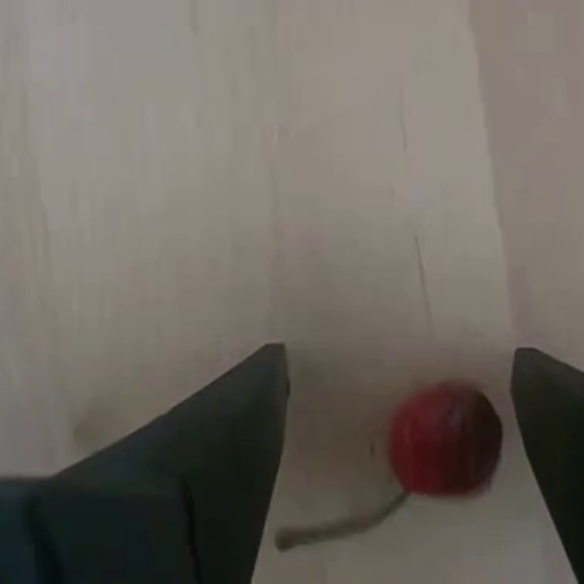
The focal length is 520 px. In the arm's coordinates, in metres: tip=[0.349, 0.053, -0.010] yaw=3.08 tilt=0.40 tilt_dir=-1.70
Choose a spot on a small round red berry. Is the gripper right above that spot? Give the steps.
Small round red berry: at (445, 438)
Where the gripper would land: (407, 377)
Gap right in the picture: about 0.007 m
Gap up in the picture: about -0.011 m
Picture right, in the arm's axes = (cos(yaw), sin(yaw)) = (cos(3.08), sin(3.08)) = (-0.998, 0.062)
Picture up, in the arm's axes = (-sin(yaw), cos(yaw)) = (-0.062, -0.998)
Move = gap right * picture right + gap up * picture up = 0.007 * (-0.998, 0.062) + (-0.011) * (-0.062, -0.998) = (-0.006, 0.011) m
New position = tip + move = (0.349, 0.053) + (-0.006, 0.011) = (0.343, 0.064) m
Length of the move = sqrt((-0.006)^2 + 0.011^2) = 0.013 m
Lined up (within 0.02 m)? 0.013 < 0.02, so yes
